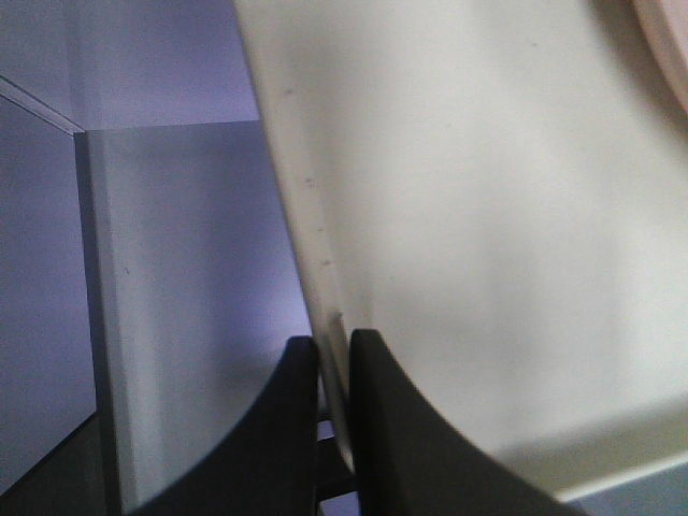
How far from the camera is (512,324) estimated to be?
13.0 centimetres

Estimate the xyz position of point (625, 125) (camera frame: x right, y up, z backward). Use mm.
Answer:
(89, 33, -162)

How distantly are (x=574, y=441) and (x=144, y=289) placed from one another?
96.1 centimetres

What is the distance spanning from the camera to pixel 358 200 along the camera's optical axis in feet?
0.395

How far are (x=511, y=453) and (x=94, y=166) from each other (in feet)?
3.255

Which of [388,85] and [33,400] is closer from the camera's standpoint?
[388,85]

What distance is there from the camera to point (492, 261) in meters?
0.128

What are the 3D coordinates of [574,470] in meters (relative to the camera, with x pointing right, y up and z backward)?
(0.057, -0.055, -0.126)

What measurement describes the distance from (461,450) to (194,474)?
0.035 metres

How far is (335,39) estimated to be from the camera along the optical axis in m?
0.129

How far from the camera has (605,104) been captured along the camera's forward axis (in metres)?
0.162

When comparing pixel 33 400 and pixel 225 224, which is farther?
pixel 225 224

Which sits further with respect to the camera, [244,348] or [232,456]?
[244,348]

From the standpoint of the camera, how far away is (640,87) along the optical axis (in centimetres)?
16.3

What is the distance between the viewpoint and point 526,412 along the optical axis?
13.1 cm

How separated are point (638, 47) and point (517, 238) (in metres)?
0.082

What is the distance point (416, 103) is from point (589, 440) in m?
0.091

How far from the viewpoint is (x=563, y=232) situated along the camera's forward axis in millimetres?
132

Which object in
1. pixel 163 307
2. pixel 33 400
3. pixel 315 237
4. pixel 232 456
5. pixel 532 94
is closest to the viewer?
pixel 232 456

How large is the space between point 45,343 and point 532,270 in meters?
0.751

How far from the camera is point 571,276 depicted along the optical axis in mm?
131

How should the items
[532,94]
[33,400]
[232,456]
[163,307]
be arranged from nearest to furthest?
[232,456] → [532,94] → [33,400] → [163,307]

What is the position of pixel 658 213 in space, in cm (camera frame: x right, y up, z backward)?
(9.6, 0.6, -15.7)
